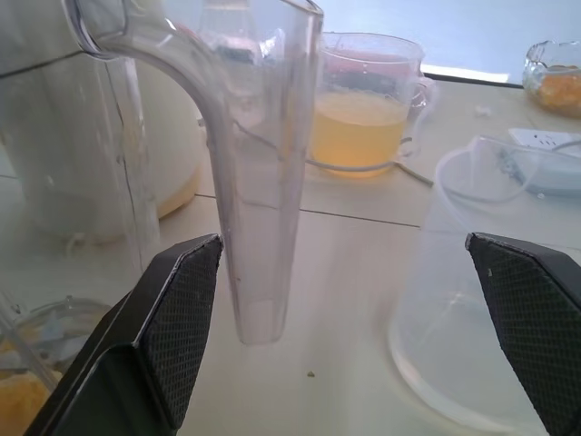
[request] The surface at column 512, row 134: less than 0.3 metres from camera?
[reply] Nope
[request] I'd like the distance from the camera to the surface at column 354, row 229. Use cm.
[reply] 27.0 centimetres
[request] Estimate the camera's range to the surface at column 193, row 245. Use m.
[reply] 0.086 metres
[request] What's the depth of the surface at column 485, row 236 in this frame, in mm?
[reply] 93 millimetres
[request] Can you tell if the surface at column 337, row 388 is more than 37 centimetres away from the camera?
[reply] Nope
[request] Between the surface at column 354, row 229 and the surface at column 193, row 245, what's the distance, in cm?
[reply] 19.8 centimetres
